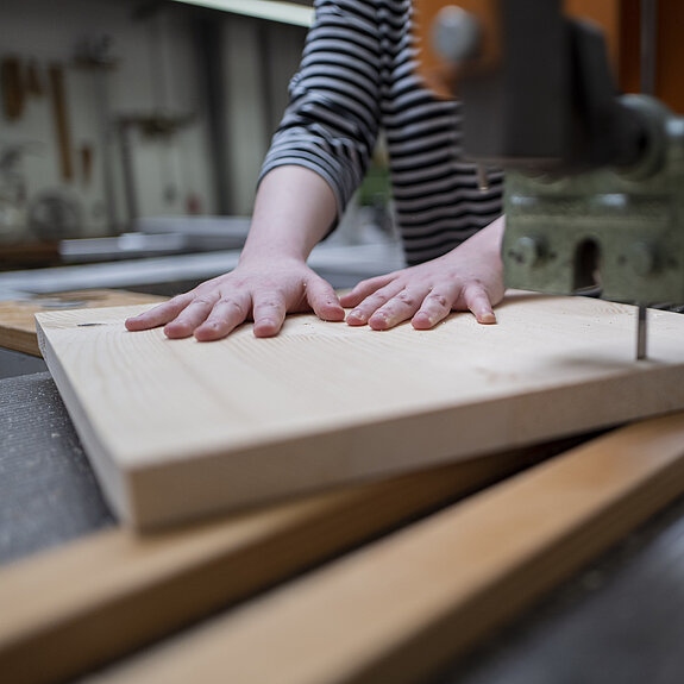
Q: how far away is the hanging tool at (61, 120) from the camera in this shot
No need to be exact.
A: Around 9 feet.
Q: Camera-to-pixel (69, 104) range? No need to be exact.
A: Estimated at 10 feet.
Q: Judging from the image, how far is the hanging tool at (61, 120) from pixel (209, 546)? No need to be exact.
A: Just about 8 feet.
Q: How much is the distance from pixel (227, 138) to pixel (276, 215)? No need to be exact.
A: Estimated: 9 feet.
